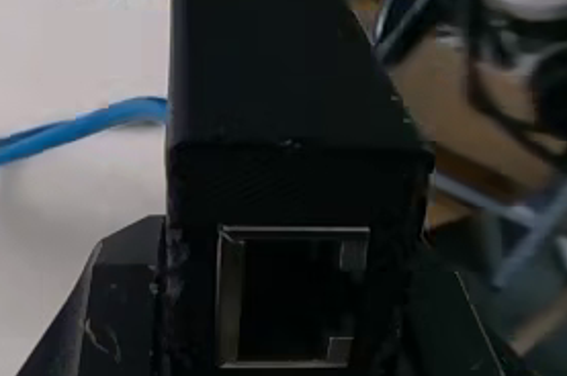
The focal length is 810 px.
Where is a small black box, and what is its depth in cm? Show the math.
Position in the image: (299, 168)
Endpoints: (165, 287), (404, 295)
Span in the image = sqrt((404 - 165)^2 + (295 - 287)^2) = 239 px
Actual span: about 2.0 cm
Depth = focal length * actual span / span in the image = 810 * 2.0 / 239 = 6.8 cm
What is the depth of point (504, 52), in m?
0.329
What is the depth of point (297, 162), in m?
0.064
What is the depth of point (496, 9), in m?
0.315
